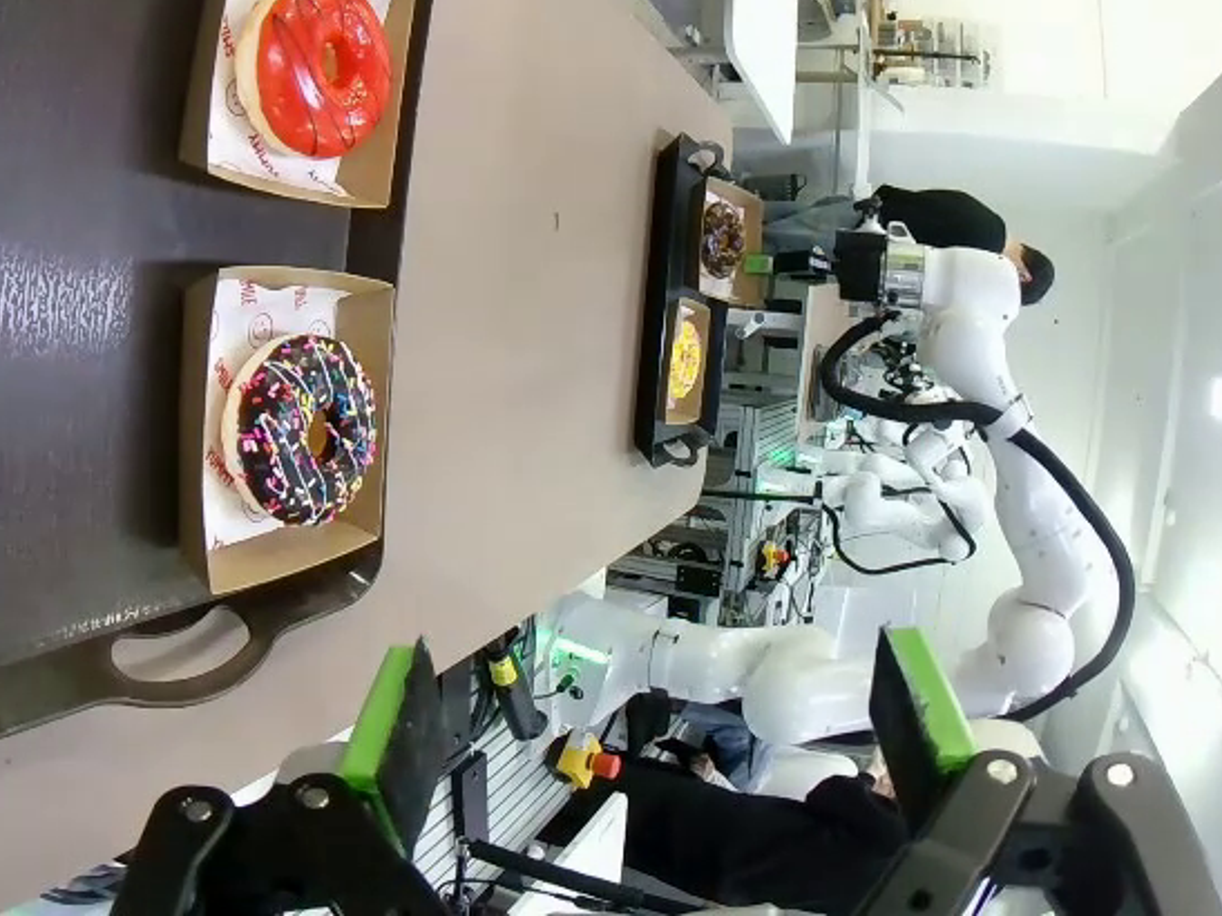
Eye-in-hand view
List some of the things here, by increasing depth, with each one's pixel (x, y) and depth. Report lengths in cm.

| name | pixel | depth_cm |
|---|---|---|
| chocolate donut | [298, 427] | 35.8 |
| cardboard food tray | [363, 318] | 42.0 |
| cardboard food tray | [671, 280] | 90.4 |
| yellow donut | [686, 349] | 95.6 |
| chocolate donut | [722, 229] | 96.5 |
| cardboard food tray | [684, 412] | 100.8 |
| cardboard food tray | [740, 289] | 102.8 |

